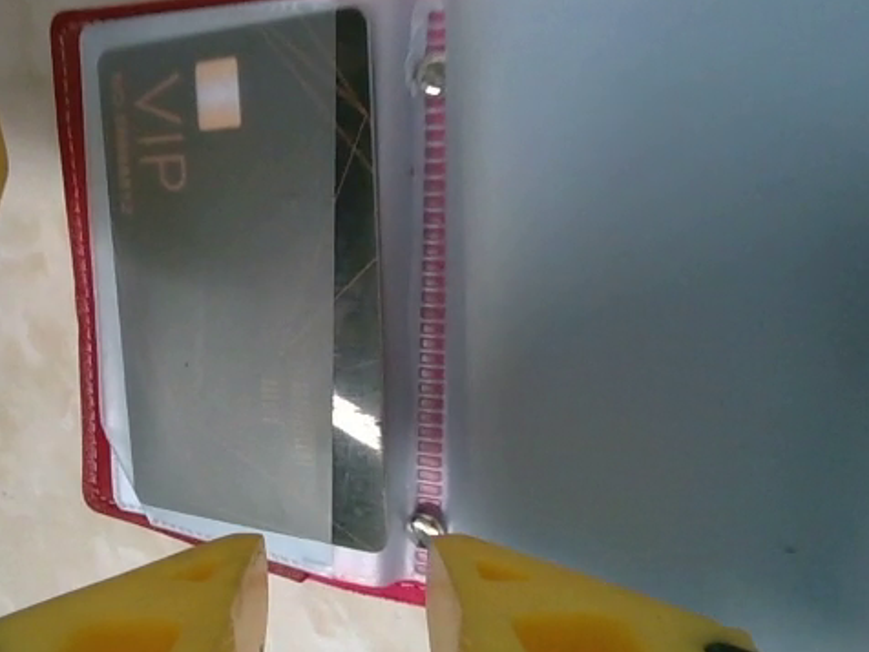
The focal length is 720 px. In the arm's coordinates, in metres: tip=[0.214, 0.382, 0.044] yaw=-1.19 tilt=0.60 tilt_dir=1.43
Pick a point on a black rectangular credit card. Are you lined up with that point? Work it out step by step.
Black rectangular credit card: at (240, 139)
Going straight down, the gripper lands at: (429, 495)
Offset right in the image ≈ -0.032 m
Offset up in the image ≈ 0.057 m
Image right, in the arm's axes = (cos(yaw), sin(yaw)) = (cos(-1.19), sin(-1.19)) = (0.372, -0.928)
Image up, in the arm's axes = (-sin(yaw), cos(yaw)) = (0.928, 0.372)
Move = offset right · image right + offset up · image up = -0.032 · (0.372, -0.928) + 0.057 · (0.928, 0.372) = (0.041, 0.051) m
Target = tip + move = (0.214, 0.382) + (0.041, 0.051) = (0.255, 0.433) m
Distance to move = √(0.041² + 0.051²) = 0.065 m
Lined up (within 0.02 m)? 0.065 ≥ 0.02, so no
